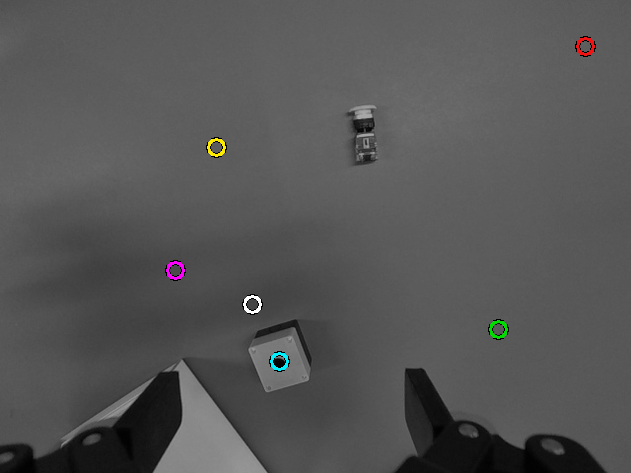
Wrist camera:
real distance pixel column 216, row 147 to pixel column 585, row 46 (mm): 543
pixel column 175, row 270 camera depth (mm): 624
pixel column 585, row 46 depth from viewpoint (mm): 523
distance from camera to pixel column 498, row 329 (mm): 608
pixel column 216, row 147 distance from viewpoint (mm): 582
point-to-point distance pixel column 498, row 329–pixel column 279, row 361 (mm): 351
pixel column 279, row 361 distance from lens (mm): 584
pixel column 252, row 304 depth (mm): 626
